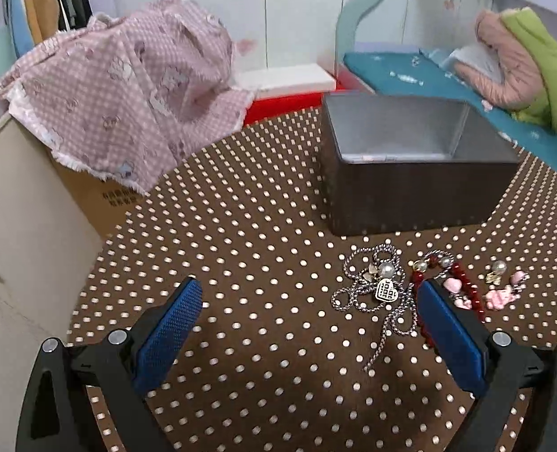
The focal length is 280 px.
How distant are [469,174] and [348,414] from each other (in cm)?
16.4

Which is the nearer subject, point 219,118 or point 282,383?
point 282,383

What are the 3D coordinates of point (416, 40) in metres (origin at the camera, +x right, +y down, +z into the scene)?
(0.788, -1.090, 1.188)

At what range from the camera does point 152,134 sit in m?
0.631

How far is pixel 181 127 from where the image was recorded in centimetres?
71.5

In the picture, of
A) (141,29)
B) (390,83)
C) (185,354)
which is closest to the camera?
(185,354)

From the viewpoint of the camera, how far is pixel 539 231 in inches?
6.67

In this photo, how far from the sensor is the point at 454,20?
1.058m

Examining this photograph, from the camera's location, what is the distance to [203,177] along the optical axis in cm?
24.9

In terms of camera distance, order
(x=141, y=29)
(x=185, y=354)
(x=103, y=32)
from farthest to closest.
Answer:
(x=141, y=29), (x=103, y=32), (x=185, y=354)

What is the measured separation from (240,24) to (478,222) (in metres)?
1.361

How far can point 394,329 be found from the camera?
14.6 centimetres

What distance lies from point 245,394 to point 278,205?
0.466ft

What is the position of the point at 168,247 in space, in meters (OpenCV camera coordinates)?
(-0.085, 0.018, 0.201)

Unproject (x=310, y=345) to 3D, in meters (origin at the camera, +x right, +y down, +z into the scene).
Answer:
(0.017, 0.069, 0.148)

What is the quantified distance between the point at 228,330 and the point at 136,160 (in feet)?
2.280

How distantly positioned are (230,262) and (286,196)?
7.4 cm

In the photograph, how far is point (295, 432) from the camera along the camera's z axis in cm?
11.6

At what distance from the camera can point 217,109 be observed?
1052 mm

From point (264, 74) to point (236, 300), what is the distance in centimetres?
130.3

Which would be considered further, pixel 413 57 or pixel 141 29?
pixel 413 57

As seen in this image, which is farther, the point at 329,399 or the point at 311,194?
the point at 311,194

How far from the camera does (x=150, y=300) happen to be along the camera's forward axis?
0.173 m
